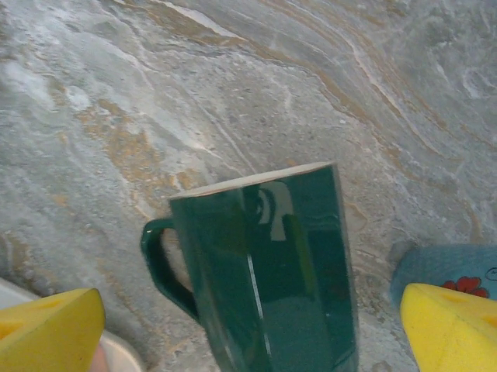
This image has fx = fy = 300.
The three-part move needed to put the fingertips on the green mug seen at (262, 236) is 0.2 in to the right, 0.2 in up and 1.0 in forward.
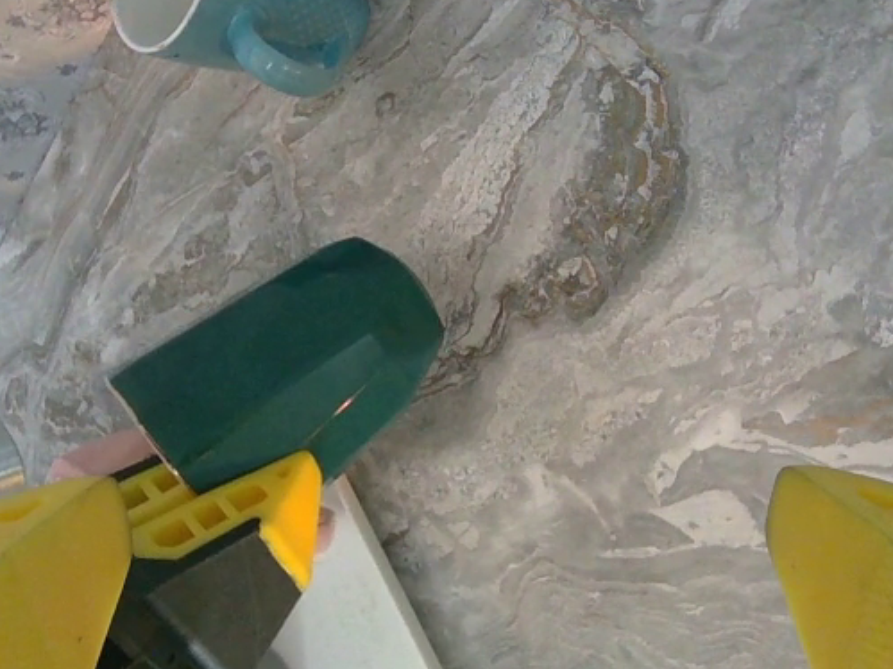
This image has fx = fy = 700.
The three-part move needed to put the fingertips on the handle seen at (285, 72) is 2.5 in to the left, 0.5 in up and 8.5 in forward.
